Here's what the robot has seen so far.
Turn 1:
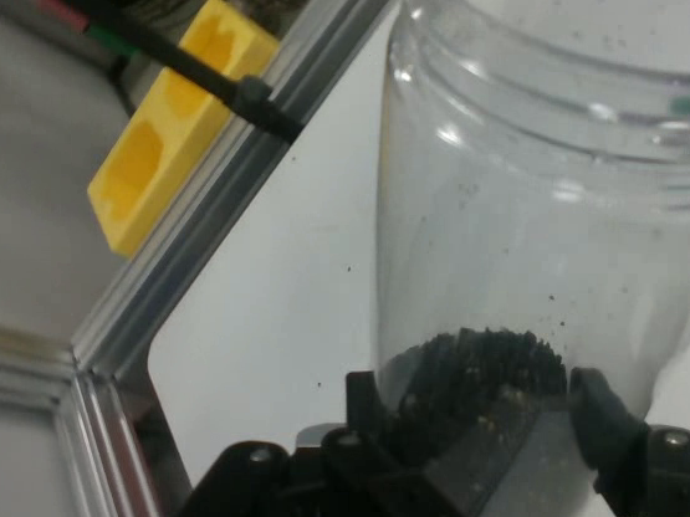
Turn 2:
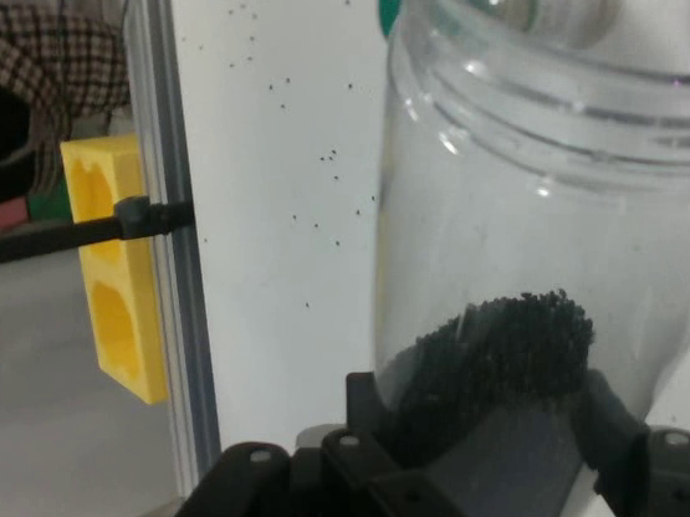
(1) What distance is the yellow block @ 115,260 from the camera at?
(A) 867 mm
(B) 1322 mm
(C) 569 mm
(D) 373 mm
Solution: A
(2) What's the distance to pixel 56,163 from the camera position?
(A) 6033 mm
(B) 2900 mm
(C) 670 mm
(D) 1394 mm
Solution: D
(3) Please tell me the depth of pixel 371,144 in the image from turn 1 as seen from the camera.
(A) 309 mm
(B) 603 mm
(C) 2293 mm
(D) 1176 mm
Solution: B
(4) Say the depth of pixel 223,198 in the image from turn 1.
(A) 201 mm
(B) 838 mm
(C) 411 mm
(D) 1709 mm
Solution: B
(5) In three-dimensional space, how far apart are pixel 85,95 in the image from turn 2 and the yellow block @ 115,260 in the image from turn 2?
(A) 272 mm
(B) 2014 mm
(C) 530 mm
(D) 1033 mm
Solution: C
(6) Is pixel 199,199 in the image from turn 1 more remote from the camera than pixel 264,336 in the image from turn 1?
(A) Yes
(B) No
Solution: A
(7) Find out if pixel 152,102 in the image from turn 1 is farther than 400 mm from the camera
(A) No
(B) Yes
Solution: B
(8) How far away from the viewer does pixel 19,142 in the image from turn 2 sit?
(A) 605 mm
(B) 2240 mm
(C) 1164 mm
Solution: C
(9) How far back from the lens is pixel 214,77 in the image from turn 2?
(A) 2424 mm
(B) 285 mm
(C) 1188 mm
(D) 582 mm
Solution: D
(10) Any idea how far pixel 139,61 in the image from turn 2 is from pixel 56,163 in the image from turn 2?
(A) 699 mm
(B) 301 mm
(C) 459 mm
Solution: A
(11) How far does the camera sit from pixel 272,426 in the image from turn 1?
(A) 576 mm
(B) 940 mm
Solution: A
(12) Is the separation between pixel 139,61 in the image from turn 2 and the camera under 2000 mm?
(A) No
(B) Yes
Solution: B
